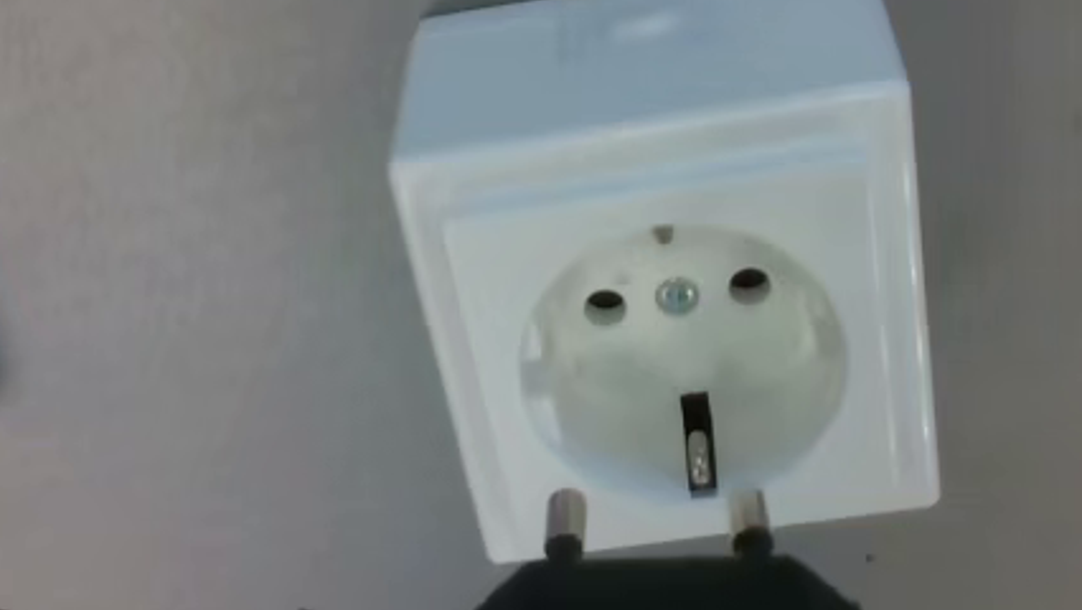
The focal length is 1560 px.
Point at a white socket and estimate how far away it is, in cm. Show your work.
Pixel: (654, 181)
Endpoints: (422, 294), (917, 223)
Apparent size = sqrt((917 - 422)^2 + (294 - 223)^2) = 500 px
Physical size ≈ 5.8 cm
Depth = focal length * physical size / apparent size = 1560 * 5.8 / 500 = 18.1 cm
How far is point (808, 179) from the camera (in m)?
0.176
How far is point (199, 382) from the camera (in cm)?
24.5
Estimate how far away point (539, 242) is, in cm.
17.9
